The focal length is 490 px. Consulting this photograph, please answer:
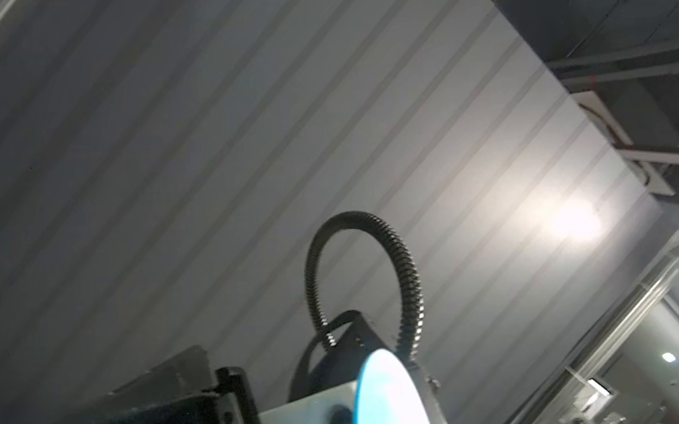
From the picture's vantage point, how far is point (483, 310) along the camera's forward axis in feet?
2.720

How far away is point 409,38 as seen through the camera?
0.741m

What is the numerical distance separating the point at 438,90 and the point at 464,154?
10.2 cm

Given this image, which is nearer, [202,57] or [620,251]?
[202,57]

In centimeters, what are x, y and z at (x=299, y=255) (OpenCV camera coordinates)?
(-6.1, 6.4, 77.2)

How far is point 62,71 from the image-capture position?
27.38 inches

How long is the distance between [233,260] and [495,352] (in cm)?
46.6

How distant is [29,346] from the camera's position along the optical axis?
745mm

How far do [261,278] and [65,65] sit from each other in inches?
15.36

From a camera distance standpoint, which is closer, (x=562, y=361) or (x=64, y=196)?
(x=64, y=196)

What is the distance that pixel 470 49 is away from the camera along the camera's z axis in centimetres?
75.4

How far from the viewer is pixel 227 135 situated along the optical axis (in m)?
0.732

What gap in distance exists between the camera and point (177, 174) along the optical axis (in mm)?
733

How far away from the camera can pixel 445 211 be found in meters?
0.791

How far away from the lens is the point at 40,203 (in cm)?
71.7

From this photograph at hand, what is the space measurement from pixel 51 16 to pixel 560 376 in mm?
956

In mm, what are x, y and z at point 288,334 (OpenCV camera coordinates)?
(-80, 184, 789)

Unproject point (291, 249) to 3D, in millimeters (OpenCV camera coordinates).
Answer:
(-73, 56, 769)

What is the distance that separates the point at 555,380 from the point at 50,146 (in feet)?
2.906

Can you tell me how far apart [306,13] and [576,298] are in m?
0.627
